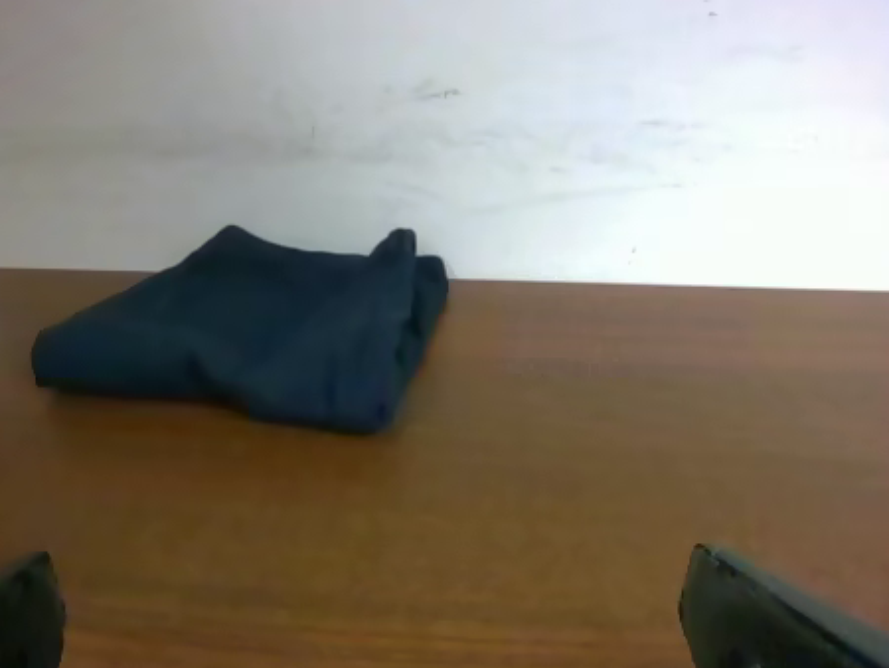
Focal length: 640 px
Query: Relative to where the hand is now, is the black fabric @ (277,331) left or right?
Result: Left
Query: If the hand keeps moving straight where it points, how far until the fingertips are level with the black fabric @ (277,331)? Answer in cm. A rough figure will do.
Result: 36 centimetres
